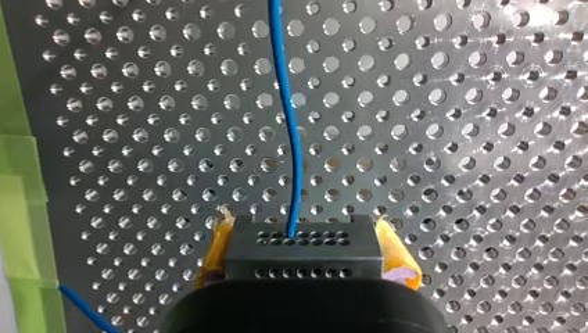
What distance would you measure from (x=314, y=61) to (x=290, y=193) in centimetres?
8.3

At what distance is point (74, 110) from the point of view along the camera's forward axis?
0.861 ft

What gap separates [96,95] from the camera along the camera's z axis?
0.848 ft

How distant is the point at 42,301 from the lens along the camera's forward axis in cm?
31.4

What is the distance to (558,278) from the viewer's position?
0.885ft

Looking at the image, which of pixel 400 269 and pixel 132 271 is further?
pixel 132 271

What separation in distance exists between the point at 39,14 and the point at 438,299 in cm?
30.7

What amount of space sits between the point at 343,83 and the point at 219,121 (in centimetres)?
7.9

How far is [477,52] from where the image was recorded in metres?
0.231

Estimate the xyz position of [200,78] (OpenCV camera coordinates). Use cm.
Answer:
(-5.7, -5.9, 24.9)

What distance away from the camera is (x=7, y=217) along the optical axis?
292 millimetres

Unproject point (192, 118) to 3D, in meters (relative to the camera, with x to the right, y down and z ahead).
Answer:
(-0.064, -0.037, 0.257)

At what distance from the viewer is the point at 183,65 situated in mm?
248

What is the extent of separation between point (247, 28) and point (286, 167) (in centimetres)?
8.5

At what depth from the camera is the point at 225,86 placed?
0.819 feet

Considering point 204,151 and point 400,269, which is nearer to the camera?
point 400,269

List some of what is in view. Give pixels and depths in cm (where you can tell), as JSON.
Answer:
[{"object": "black connector", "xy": [303, 250], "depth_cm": 11.0}, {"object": "cable", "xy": [291, 125]}]

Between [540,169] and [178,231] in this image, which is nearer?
[540,169]
